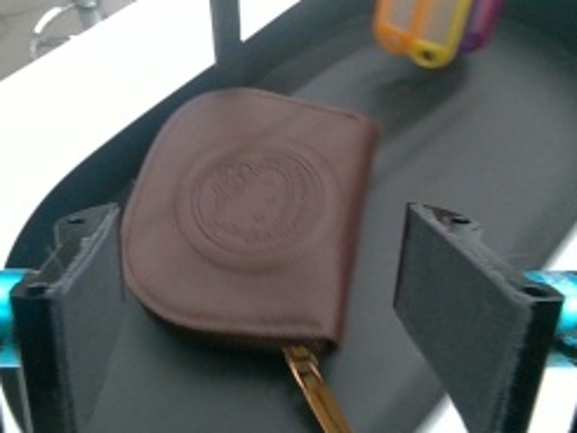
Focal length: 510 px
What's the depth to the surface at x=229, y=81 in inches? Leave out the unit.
8.9
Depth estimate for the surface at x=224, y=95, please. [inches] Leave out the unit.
8.5
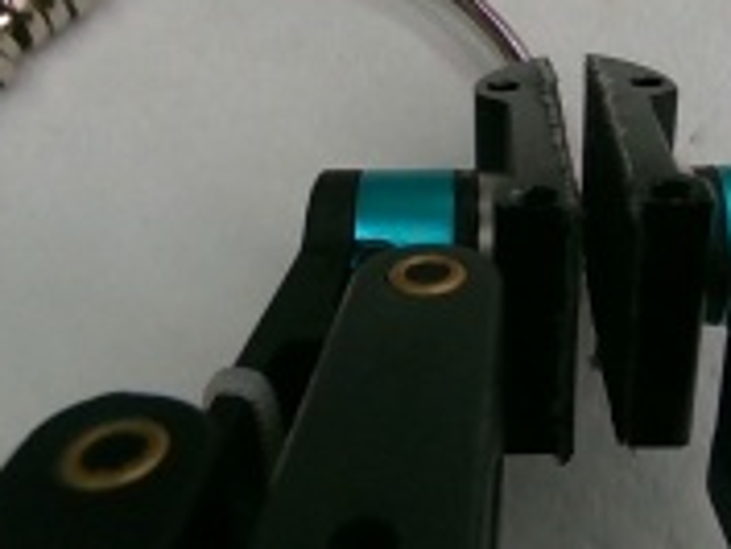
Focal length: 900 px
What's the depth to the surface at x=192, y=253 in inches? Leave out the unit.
4.5
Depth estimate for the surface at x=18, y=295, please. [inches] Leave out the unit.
4.5
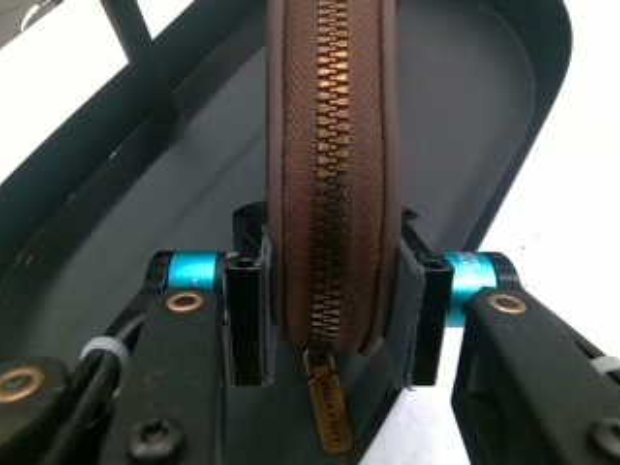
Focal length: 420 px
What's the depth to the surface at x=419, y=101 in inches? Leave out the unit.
7.6
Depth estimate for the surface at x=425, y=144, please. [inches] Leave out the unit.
7.2
